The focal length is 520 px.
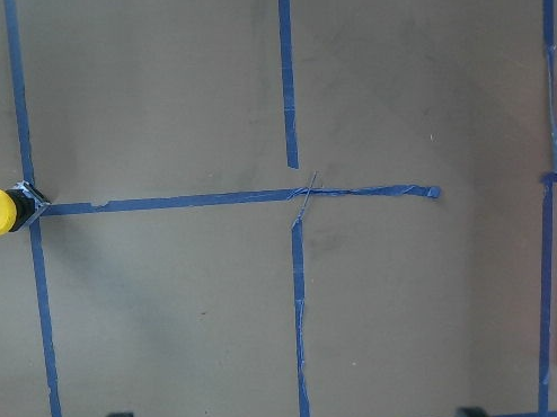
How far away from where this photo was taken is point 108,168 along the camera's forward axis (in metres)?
0.471

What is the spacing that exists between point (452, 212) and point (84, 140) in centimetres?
34.3

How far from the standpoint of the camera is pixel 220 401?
0.497 m

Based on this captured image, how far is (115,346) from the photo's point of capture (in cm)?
48.6

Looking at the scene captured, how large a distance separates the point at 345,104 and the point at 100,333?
1.021ft

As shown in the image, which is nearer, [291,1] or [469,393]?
[291,1]

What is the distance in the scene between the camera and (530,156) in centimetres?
49.3

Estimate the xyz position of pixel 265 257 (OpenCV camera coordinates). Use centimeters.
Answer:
(-1.2, 4.6, 48.7)

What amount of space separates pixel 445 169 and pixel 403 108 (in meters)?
0.068

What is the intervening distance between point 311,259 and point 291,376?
0.382ft

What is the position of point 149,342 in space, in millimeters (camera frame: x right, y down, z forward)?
(-123, 127, 488)

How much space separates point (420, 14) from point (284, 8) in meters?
0.119

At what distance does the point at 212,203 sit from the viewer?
0.479 m

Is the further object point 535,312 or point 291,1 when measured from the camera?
point 535,312

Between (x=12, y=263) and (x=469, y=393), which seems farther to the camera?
(x=469, y=393)

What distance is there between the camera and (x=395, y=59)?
0.478 metres

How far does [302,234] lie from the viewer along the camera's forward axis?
487 mm

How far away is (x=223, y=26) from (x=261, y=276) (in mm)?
227

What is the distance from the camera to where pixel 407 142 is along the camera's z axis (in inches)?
19.10

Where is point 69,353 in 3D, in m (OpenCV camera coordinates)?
(-0.199, 0.138, 0.484)

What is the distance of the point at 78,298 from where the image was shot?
1.574 ft
